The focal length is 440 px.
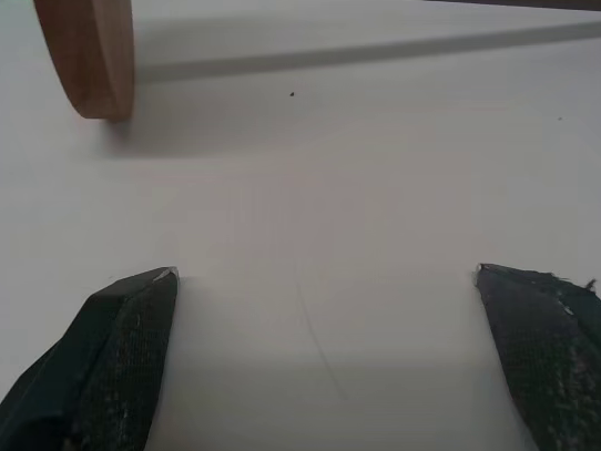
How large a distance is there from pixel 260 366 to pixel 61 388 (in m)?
0.041

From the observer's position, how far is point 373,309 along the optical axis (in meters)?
0.099

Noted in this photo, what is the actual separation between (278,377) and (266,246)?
3.4 centimetres

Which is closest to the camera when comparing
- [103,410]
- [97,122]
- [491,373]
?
[103,410]

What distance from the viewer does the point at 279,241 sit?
11.2cm

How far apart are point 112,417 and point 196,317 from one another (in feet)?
0.114

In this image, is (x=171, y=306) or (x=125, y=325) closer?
(x=125, y=325)

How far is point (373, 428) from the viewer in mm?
83

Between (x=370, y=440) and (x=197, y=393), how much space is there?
35 millimetres

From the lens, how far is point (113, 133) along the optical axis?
5.41 inches

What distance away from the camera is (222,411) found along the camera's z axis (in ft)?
0.278

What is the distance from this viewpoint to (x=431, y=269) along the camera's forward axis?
0.106 metres

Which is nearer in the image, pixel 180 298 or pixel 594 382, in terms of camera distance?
pixel 594 382

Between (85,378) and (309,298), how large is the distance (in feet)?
0.173

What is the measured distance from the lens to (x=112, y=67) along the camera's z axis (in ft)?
0.383

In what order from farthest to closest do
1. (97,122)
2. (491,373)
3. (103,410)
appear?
(97,122), (491,373), (103,410)

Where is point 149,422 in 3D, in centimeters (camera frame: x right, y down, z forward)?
(-2.9, 3.8, 8.2)

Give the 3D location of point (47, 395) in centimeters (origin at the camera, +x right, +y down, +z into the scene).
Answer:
(-3.5, 2.3, 5.8)

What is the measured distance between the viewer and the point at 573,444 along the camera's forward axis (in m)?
0.067

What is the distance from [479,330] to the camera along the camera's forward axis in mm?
96

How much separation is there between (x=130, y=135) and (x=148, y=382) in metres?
0.083

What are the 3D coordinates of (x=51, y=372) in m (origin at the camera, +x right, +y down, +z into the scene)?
(-0.036, 0.021, 0.061)

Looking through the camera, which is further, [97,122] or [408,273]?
[97,122]
